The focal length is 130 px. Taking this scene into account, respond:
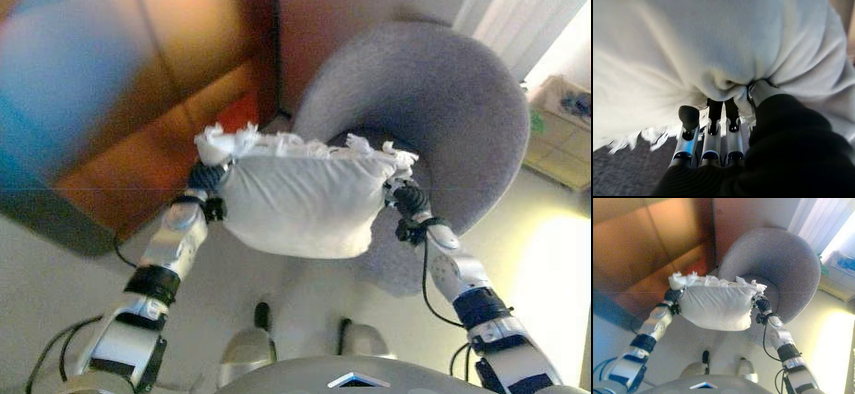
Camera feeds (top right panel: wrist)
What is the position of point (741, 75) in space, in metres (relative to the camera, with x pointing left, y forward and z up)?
(-0.012, 0.084, 0.016)

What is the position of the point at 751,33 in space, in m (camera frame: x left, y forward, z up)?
(-0.017, 0.073, 0.039)

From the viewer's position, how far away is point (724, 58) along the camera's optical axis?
7.8 centimetres

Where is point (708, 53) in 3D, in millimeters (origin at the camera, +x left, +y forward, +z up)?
(9, 76, 28)

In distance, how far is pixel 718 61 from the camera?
7.8 centimetres

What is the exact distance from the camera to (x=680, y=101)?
0.375 ft

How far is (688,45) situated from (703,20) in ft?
0.053

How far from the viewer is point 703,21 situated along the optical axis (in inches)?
2.70

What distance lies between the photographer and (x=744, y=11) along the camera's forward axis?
2.68 inches

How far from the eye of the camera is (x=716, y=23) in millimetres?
70

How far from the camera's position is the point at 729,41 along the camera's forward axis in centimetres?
7.4

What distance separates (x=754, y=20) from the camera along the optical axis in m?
0.071

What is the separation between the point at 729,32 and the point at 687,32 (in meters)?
0.023

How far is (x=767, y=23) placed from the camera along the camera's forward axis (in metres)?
0.073
